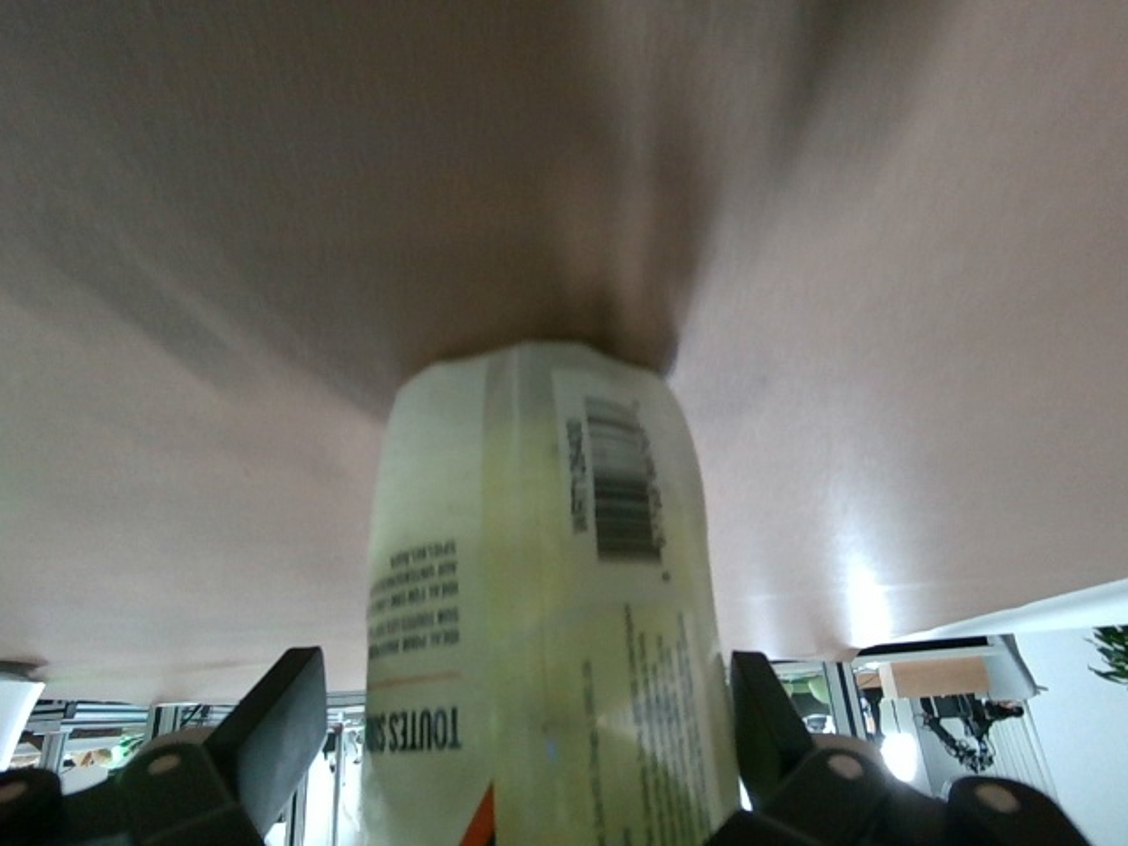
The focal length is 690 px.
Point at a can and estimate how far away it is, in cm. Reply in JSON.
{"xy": [549, 601], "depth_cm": 11.5}
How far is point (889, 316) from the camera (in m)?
0.142
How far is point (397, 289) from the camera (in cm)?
12.2
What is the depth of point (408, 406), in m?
0.143
